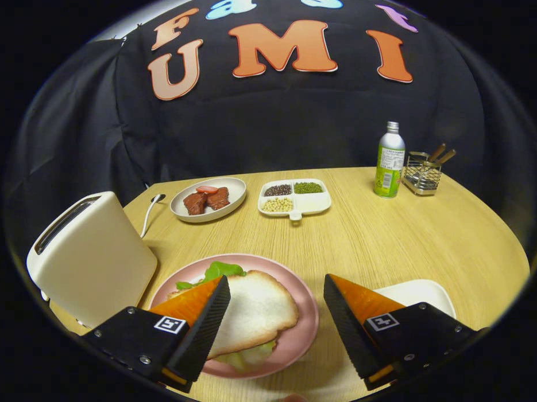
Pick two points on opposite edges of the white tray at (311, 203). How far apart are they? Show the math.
Real size ≈ 17.3 cm
Edge pixels: (257, 202), (330, 197)
Size in pixels = √((330 − 257)² + (202 − 197)²) = 73 px
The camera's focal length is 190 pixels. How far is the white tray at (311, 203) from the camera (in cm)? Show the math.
Depth = focal length × real size ÷ size in pixels = 190 × 17.3 ÷ 73 = 45.0 cm
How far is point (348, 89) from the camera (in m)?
0.508
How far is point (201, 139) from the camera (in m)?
0.727
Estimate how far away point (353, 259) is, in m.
0.263
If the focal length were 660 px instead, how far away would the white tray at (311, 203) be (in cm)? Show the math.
Depth = focal length × real size ÷ size in pixels = 660 × 17.3 ÷ 73 = 156.4 cm
